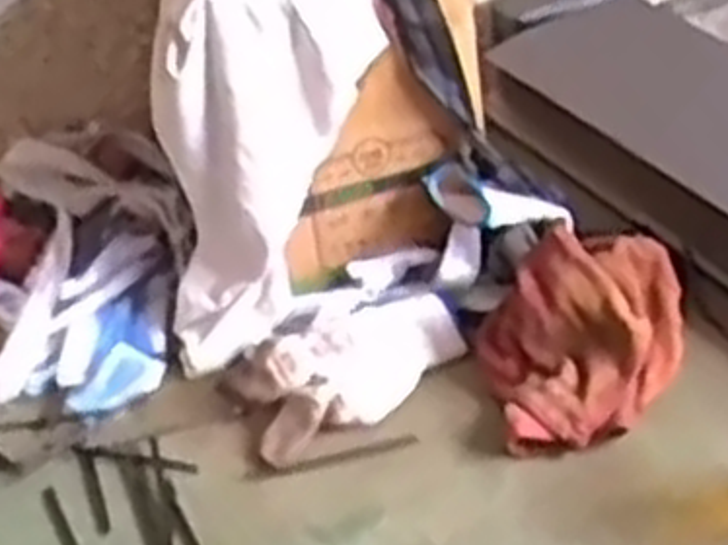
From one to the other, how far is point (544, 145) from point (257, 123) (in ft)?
1.011

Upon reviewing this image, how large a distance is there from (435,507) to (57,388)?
287 mm

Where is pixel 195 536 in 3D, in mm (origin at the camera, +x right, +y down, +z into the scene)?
(-97, 152, 831)

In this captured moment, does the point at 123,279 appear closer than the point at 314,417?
No

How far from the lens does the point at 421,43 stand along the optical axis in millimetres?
914

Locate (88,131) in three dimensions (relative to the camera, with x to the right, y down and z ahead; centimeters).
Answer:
(-21.7, -11.2, 114.7)

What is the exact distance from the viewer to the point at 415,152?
95.4cm

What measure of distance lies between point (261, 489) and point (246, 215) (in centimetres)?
18.7

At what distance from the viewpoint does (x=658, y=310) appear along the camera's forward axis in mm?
876

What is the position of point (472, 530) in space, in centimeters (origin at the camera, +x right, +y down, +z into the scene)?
(6.0, 14.5, 79.2)

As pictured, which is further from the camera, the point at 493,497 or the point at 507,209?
the point at 507,209

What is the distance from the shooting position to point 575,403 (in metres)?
0.835

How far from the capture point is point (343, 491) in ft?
2.771

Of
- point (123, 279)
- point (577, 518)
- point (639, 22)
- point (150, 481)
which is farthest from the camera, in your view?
point (639, 22)

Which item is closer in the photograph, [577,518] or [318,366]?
[577,518]

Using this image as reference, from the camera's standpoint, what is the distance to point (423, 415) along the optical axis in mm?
884

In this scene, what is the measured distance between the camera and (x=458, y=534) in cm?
79.2

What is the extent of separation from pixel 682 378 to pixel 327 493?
8.84 inches

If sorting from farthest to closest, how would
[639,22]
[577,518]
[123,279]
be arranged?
[639,22] > [123,279] > [577,518]

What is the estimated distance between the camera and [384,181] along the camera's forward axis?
0.967 metres

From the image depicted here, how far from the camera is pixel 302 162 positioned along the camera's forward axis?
0.932 meters

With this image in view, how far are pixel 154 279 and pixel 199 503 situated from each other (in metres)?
0.237

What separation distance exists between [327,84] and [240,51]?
0.191 feet
